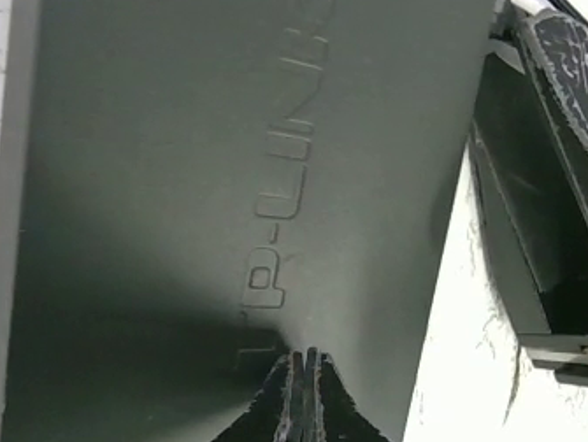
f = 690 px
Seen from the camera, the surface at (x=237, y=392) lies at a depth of 143mm.
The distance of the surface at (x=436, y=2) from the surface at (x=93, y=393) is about 108mm.
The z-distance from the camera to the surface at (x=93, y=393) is 125mm.
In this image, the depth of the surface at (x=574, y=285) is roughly 192mm.
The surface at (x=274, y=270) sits 142mm from the camera.
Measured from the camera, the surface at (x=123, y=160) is 121mm away.
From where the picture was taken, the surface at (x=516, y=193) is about 191mm away.
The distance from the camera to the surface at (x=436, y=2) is 154mm.
